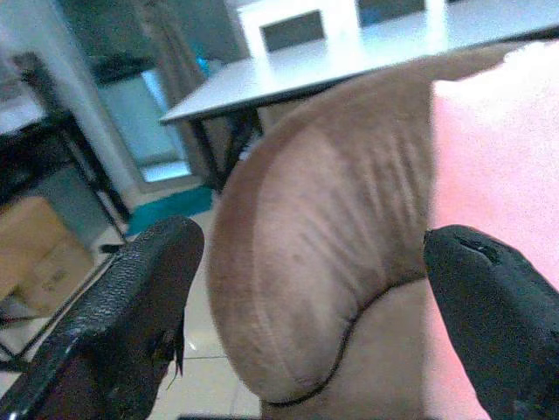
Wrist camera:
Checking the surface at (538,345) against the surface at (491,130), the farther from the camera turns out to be the surface at (491,130).
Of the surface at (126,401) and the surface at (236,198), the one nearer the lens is the surface at (126,401).
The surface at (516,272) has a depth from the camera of 2.8 inches.
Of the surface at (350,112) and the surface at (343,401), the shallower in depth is the surface at (343,401).
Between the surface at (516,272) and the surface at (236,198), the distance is 20.0 inches.
